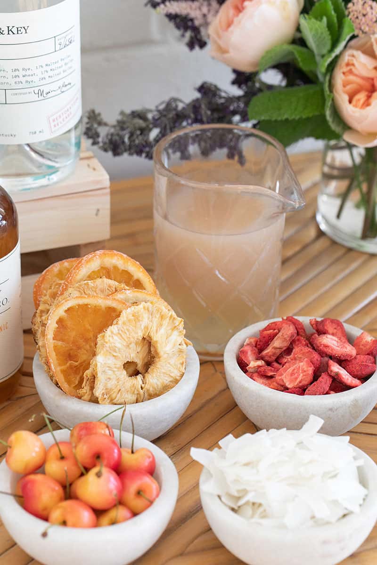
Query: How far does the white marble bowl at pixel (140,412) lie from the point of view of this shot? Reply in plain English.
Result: I'd estimate 73.1 cm.
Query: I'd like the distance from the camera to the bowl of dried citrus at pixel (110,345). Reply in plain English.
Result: Somewhere near 72.7 cm.
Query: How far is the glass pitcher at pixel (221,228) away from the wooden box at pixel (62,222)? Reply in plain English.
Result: Roughly 11.4 cm in a straight line.
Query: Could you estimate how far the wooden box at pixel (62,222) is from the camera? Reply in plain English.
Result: 85.7 cm or so.
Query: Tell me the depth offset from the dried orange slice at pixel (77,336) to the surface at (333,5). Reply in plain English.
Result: by 12.6 cm
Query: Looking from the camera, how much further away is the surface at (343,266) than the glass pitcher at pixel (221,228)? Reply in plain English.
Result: The surface at (343,266) is farther by 14.3 cm.
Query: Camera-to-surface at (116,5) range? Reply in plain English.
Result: Around 103.0 cm.
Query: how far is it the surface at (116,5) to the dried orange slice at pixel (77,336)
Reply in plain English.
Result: Close to 38.6 cm.
